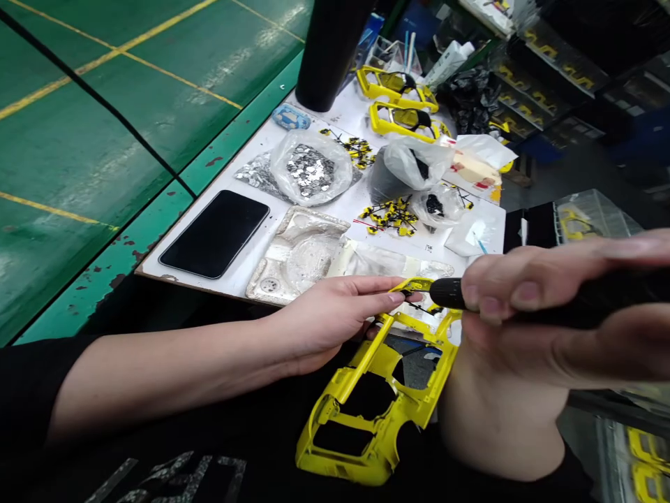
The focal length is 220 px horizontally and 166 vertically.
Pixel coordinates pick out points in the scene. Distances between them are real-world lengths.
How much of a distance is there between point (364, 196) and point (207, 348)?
0.38 metres

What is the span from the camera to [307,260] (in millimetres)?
293

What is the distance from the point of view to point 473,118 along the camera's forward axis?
57.7 cm

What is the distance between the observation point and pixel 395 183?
400 mm

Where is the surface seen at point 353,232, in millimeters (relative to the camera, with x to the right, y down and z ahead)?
(33, -43, 384)

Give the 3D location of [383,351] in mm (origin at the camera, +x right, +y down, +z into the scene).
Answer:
(57, 157, 257)

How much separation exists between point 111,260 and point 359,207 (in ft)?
1.21

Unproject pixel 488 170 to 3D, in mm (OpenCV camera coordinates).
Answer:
(342, -237, 490)

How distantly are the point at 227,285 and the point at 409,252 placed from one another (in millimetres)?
313

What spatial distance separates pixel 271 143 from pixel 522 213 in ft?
2.88

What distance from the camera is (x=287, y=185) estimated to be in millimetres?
342

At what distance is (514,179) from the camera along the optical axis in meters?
2.02

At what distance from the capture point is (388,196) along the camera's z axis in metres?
0.41

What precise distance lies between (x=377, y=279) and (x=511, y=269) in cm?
13.5

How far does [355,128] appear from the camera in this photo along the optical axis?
1.605ft

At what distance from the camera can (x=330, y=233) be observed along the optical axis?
1.041ft

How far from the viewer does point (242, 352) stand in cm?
16.3

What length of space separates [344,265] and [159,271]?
24.2 cm
